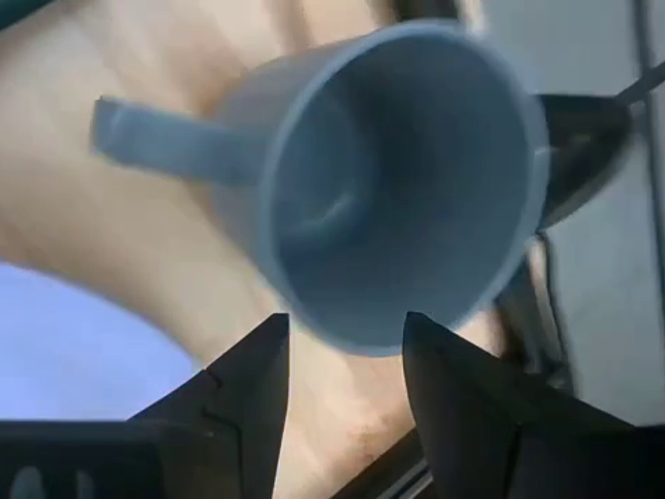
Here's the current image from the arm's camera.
Which has more distance from the camera: the spot at pixel <475, 143> or the spot at pixel <482, 406>? -> The spot at pixel <475, 143>.
Tell me the distance between the camera and the spot at pixel <40, 212>. -> 15.7 cm.
Is the spot at pixel <366, 88> farther from the camera than the spot at pixel <529, 290>? -> No.
